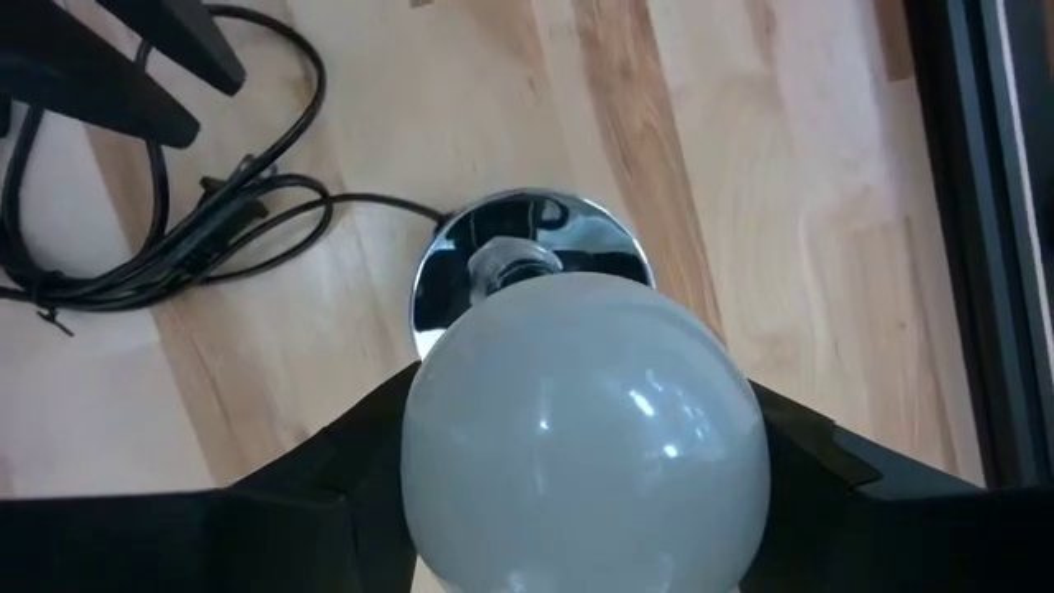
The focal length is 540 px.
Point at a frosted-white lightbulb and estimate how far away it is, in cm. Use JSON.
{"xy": [585, 435], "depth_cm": 7.0}
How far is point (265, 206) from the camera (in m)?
0.216
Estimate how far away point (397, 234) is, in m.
0.221
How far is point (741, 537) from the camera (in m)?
0.072
